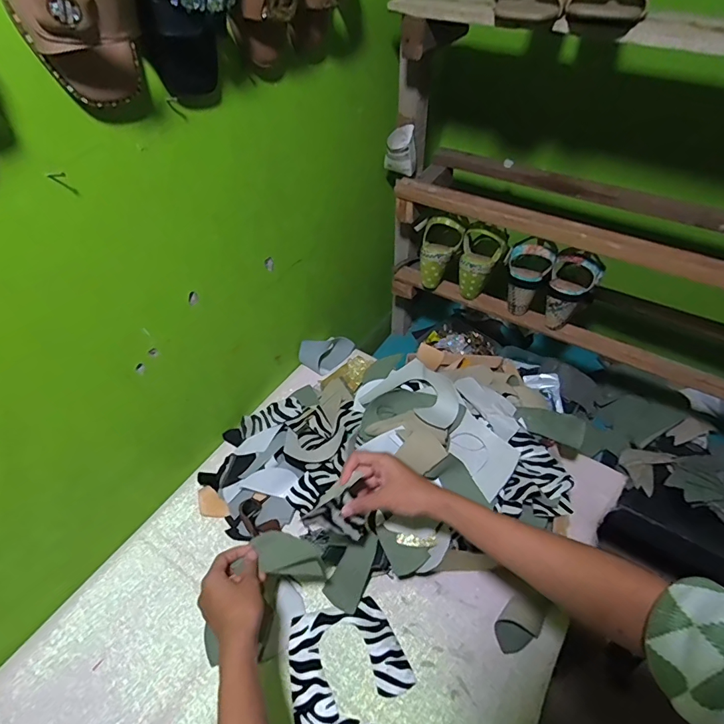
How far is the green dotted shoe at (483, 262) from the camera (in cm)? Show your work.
Edge pixels: (500, 230), (460, 294)
Actual span across the line of sight ≈ 14.6 cm
Apparent span = √((500 - 460)² + (294 - 230)²) = 75 px
Focal length ≈ 440 px
Depth = focal length · actual span / apparent span = 440 · 14.6 / 75 = 85.7 cm
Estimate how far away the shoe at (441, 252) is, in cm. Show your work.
Edge pixels: (448, 216), (427, 289)
Actual span across the line of sight ≈ 15.2 cm
Apparent span = √((448 - 427)² + (289 - 216)²) = 76 px
Depth = focal length · actual span / apparent span = 440 · 15.2 / 76 = 88.0 cm
